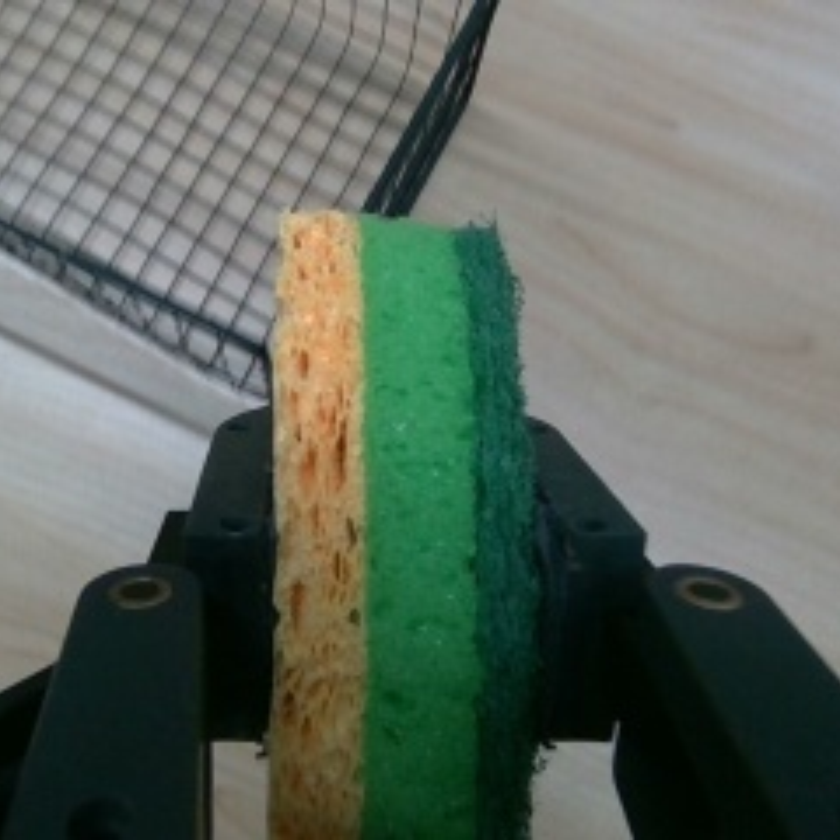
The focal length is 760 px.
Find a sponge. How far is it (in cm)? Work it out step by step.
Position in the image: (404, 470)
Endpoints: (276, 524), (525, 526)
Apparent size = sqrt((525 - 276)^2 + (526 - 524)^2) = 249 px
Physical size ≈ 2.5 cm
Distance = focal length * physical size / apparent size = 760 * 2.5 / 249 = 7.6 cm
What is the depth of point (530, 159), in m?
0.280
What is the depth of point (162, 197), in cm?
27.6
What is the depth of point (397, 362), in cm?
8.1
